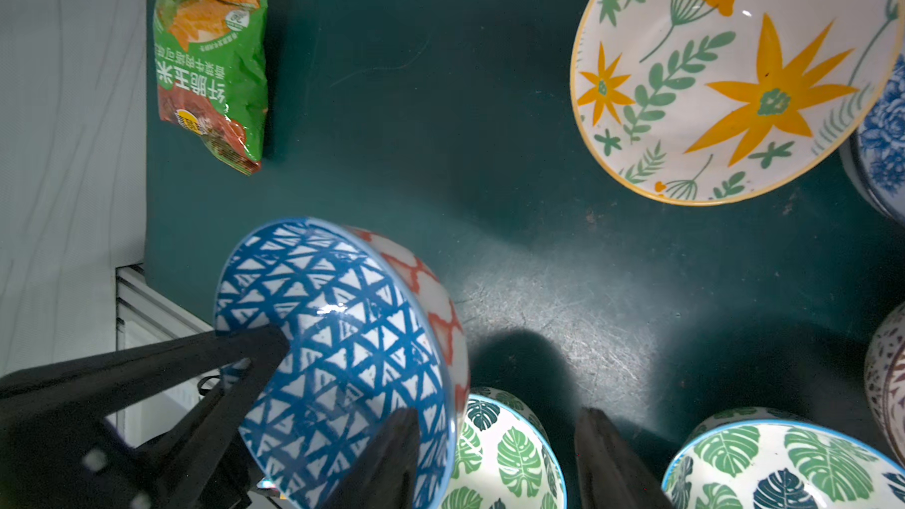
Side offset from my fingertips to the crinkly green snack bag at [212, 65]?
Answer: Left by 9.2 inches
How far forward along the gripper's pointing direction does the crinkly green snack bag at [212, 65] sit relative to the gripper's fingertips?
Answer: 10.0 inches
Up or down, going by the wrist camera, to point the end effector at the crinkly green snack bag at [212, 65]?
Answer: Up
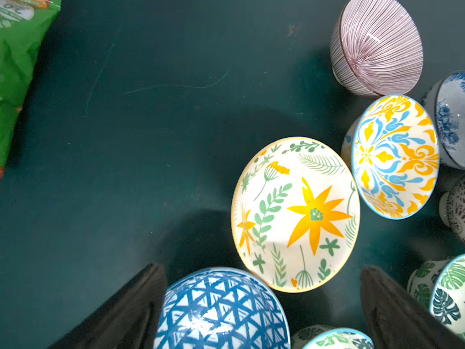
Side offset from my fingertips to the blue triangle bowl at [221, 312]?
Answer: Left by 1.5 inches
How far forward along the gripper's pointing direction does the blue triangle bowl at [221, 312] sit relative to the gripper's fingertips?
Answer: 2.0 inches
Up or down, going by the wrist camera, to point the end effector at the blue triangle bowl at [221, 312]?
Answer: Down
